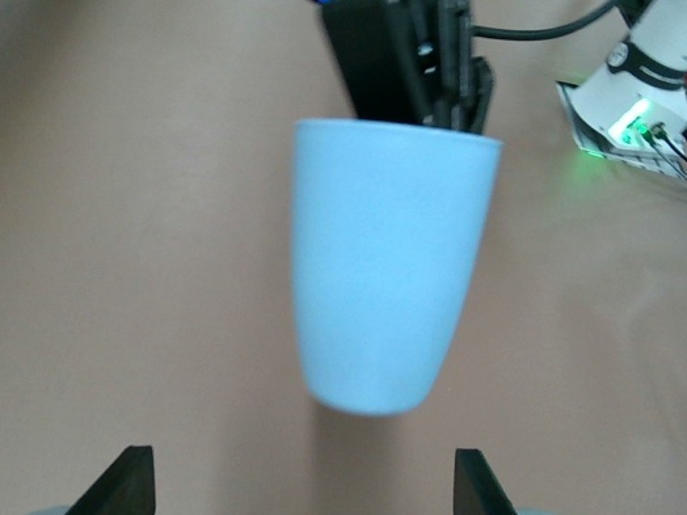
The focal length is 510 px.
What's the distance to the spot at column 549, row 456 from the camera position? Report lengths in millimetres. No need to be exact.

Approx. 523mm

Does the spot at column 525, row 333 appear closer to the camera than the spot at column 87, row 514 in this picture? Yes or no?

No

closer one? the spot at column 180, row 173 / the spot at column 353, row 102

The spot at column 353, row 102

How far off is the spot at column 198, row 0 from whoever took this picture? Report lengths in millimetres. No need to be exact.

Approx. 810mm

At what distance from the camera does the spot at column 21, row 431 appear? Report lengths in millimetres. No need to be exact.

Approx. 407mm

